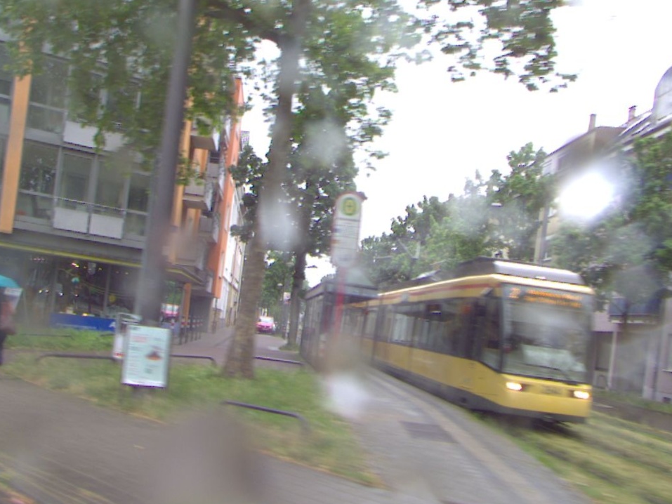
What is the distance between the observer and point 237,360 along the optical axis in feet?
42.1

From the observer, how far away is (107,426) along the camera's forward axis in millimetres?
8204

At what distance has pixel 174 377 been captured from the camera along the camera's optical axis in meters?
12.3

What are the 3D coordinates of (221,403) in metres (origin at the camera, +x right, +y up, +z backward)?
(-1.69, -2.15, -9.95)

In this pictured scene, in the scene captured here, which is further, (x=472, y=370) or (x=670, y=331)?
(x=670, y=331)

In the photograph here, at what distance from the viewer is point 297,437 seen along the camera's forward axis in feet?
27.4

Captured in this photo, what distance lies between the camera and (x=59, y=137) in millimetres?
22730

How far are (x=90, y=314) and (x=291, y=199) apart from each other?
10.3m

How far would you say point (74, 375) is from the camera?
457 inches

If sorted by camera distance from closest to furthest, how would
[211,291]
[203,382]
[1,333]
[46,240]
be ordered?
[1,333] → [203,382] → [46,240] → [211,291]

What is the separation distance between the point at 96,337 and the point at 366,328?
12053 millimetres

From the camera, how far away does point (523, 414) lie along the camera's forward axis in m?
13.1

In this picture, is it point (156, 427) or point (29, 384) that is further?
point (29, 384)

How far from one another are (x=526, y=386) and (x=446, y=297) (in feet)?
13.1

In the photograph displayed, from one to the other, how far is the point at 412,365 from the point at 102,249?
11264 mm

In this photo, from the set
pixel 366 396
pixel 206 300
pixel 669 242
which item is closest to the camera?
pixel 366 396

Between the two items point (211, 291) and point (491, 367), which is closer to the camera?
point (491, 367)

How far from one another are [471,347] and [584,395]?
96.5 inches

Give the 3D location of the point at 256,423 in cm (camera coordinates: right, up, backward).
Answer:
(-103, -212, -869)

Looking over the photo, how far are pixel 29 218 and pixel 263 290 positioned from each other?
12467 millimetres

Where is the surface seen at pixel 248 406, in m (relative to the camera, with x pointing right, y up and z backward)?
(-1.40, -2.35, -10.74)

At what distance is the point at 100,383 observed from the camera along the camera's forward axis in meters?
10.9

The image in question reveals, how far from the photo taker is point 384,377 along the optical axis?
66.1ft
